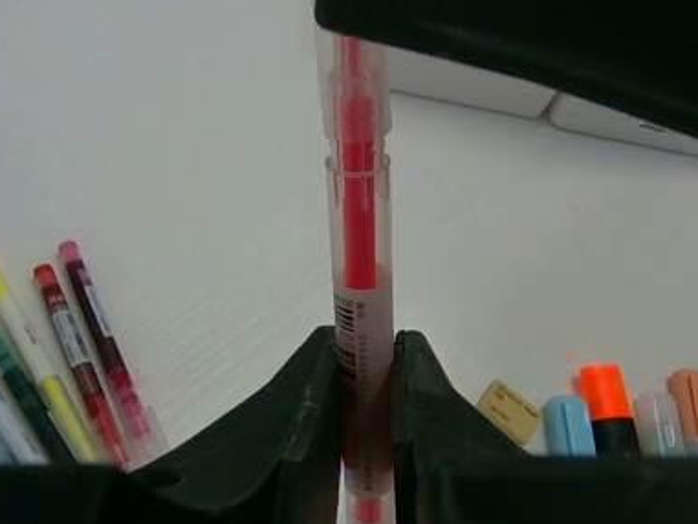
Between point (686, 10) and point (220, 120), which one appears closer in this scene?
point (686, 10)

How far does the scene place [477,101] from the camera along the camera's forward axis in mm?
497

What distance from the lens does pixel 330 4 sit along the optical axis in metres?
0.088

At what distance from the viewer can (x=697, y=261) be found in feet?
1.581

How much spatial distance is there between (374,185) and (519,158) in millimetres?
406

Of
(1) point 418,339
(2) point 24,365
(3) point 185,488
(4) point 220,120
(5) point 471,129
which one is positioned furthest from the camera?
(5) point 471,129

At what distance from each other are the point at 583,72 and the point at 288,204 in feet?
1.132

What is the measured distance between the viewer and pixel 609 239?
47.2 centimetres

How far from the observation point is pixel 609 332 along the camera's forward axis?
0.432m

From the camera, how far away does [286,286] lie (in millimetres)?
397

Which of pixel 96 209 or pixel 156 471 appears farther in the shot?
pixel 96 209

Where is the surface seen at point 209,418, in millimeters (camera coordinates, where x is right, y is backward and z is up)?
(-67, -351, -76)

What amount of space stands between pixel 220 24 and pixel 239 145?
10.3 cm

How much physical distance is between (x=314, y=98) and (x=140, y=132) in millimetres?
114

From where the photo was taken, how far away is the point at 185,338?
1.210ft

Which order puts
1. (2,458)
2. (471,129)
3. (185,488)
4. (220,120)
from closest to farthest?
(185,488), (2,458), (220,120), (471,129)

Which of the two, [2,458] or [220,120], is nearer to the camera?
[2,458]

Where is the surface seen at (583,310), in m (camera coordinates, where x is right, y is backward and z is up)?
(0.146, -0.436, -0.030)

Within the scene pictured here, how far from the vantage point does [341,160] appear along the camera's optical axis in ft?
0.340

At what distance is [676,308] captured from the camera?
455 millimetres

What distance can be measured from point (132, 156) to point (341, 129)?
0.340 m

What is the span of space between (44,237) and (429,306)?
0.209 m

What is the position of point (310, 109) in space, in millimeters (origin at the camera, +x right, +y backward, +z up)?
(-24, -466, 99)
